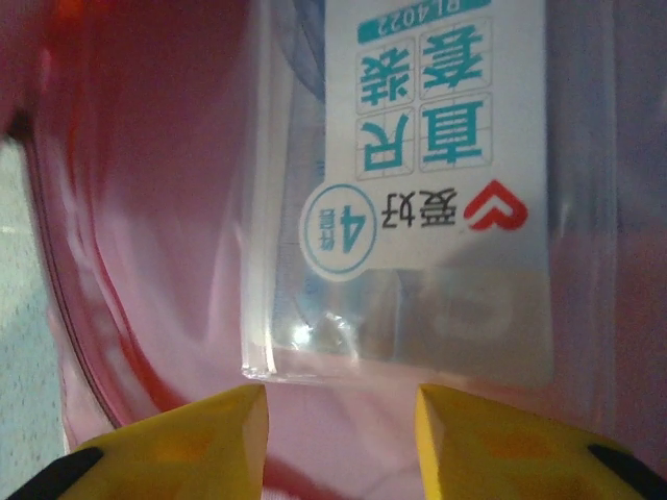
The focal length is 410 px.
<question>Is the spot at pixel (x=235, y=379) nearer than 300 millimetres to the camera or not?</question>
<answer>Yes</answer>
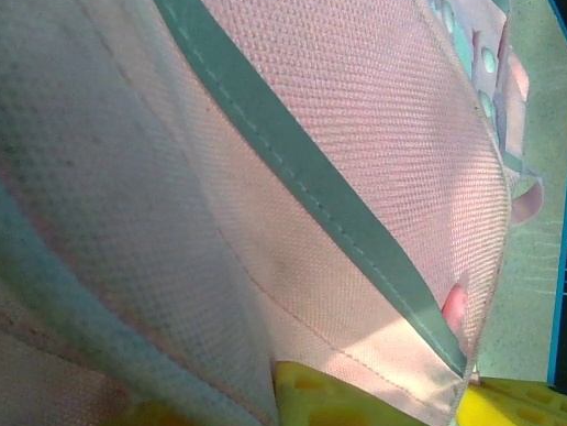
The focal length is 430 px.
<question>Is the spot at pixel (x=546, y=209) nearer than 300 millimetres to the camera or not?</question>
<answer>No</answer>
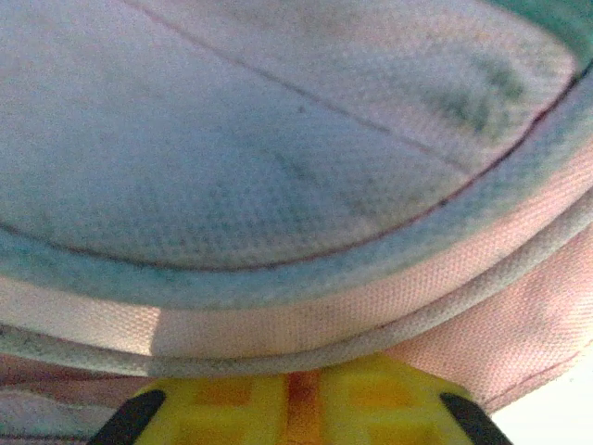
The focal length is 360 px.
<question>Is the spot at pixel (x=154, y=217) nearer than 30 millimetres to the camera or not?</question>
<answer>No</answer>
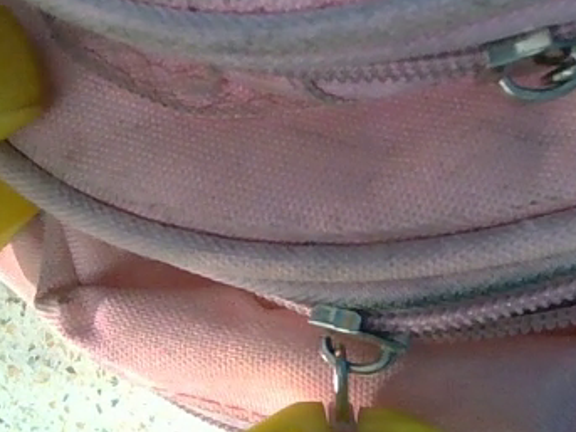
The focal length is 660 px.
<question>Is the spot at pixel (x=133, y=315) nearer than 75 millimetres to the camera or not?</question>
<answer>No</answer>
